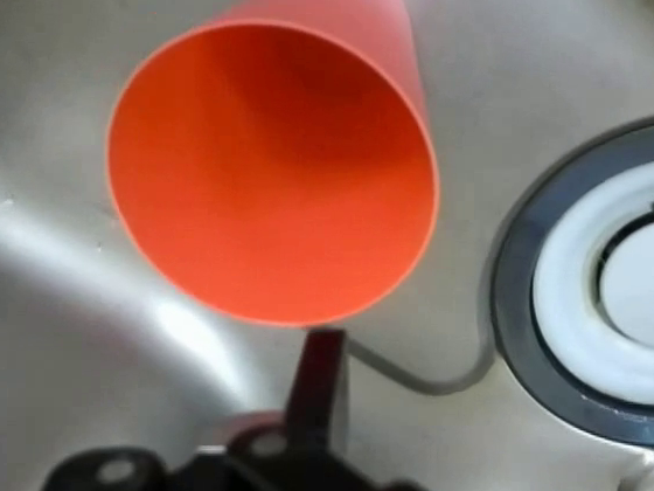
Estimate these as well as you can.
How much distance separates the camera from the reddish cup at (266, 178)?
about 31 cm
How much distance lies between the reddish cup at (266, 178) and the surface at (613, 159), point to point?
about 17 cm
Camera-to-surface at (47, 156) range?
about 41 cm
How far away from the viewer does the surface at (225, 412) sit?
about 45 cm
